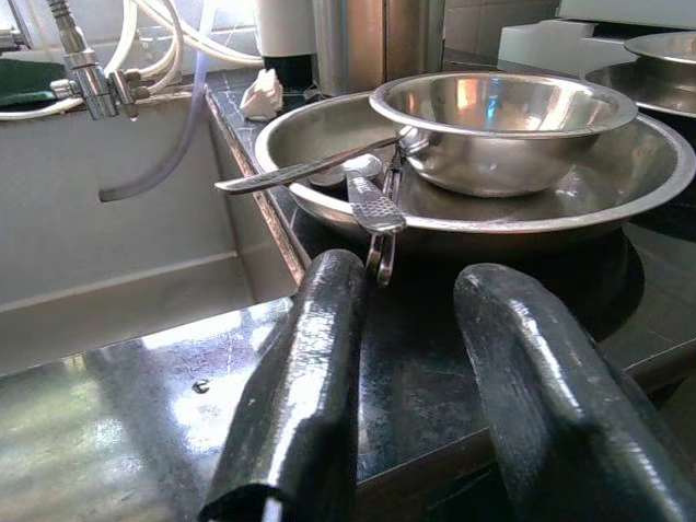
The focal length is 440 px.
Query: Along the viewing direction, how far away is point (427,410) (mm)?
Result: 125 millimetres
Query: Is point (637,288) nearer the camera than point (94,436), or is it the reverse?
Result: point (94,436)
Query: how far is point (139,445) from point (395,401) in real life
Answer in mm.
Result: 72 millimetres
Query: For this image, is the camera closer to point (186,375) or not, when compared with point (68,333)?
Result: yes
